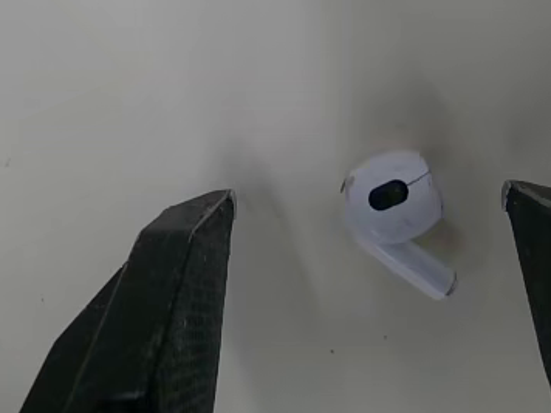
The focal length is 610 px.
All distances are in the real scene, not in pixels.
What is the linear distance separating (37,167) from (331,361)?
0.062 meters

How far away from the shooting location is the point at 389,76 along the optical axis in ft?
0.311

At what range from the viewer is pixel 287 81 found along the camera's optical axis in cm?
9.7

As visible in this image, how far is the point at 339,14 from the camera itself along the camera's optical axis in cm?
9.2

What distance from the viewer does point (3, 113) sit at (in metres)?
0.103

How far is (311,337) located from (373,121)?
42mm

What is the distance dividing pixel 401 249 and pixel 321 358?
2.6cm

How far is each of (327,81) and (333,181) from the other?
1.7 cm

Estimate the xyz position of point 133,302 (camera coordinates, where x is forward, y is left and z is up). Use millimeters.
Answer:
(71, 16, -11)

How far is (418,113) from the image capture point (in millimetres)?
97

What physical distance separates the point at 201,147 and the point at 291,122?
0.61 inches

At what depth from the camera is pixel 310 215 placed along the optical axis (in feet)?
0.343

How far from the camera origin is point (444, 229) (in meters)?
0.104

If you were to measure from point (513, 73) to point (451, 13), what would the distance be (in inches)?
0.56

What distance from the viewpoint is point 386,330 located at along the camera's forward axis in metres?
0.111

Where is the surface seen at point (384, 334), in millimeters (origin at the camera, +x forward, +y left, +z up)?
(112, -20, -23)

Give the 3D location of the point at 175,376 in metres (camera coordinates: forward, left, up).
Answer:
(0.070, 0.011, -0.019)

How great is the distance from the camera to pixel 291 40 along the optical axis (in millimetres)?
94
